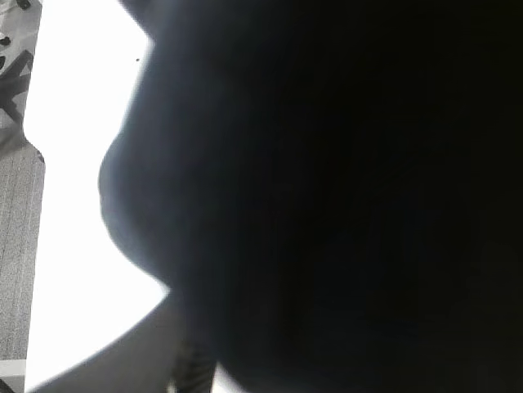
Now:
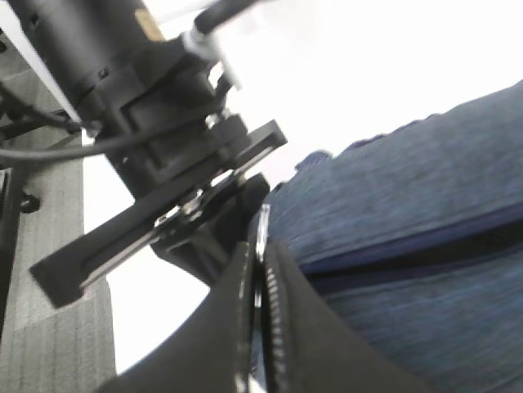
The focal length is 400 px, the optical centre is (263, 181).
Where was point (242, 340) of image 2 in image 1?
on the gripper
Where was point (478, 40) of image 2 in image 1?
out of view
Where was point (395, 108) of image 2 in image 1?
out of view
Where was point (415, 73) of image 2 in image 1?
out of view
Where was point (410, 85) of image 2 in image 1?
out of view
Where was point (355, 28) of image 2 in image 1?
out of view
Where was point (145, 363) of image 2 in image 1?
on the gripper
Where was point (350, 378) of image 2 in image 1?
on the gripper
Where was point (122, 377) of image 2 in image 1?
on the gripper
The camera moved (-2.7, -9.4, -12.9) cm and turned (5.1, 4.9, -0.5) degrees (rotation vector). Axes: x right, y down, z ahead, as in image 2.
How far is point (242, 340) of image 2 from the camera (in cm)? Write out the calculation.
In image 1: it moves with the camera, so can't triangulate
Depth ≈ 7.0 cm
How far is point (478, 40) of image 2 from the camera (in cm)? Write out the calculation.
In image 1: out of view, so can't triangulate
Depth ≈ 49.1 cm
